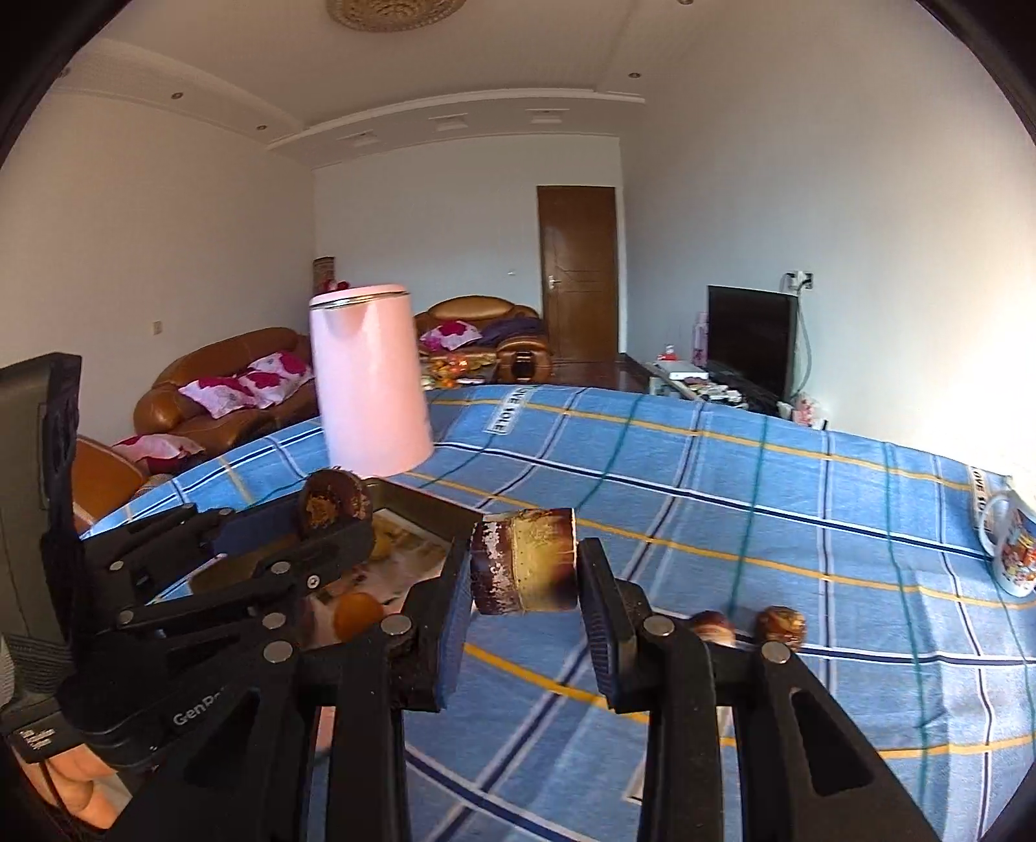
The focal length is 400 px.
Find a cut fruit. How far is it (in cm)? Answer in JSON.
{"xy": [524, 567], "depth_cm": 10.9}
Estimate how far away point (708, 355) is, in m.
2.037
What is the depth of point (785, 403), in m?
1.341
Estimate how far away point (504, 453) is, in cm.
47.1
